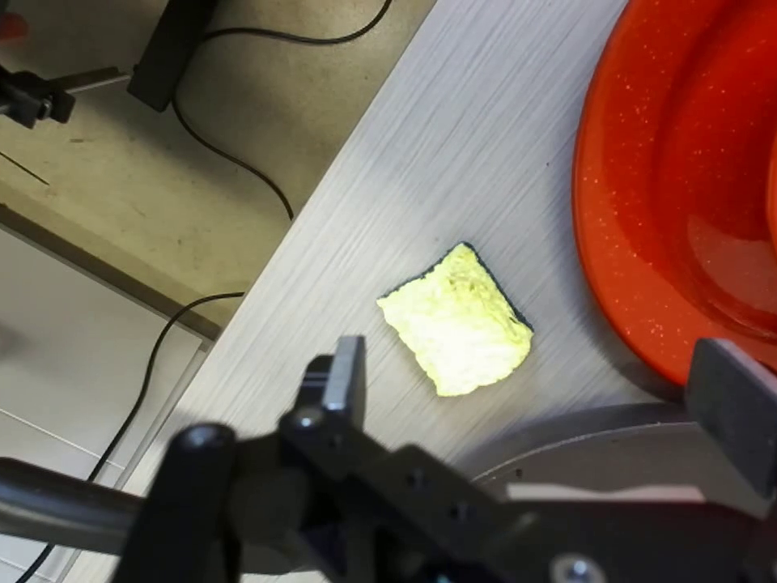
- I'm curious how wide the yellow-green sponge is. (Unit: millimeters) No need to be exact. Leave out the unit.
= 52
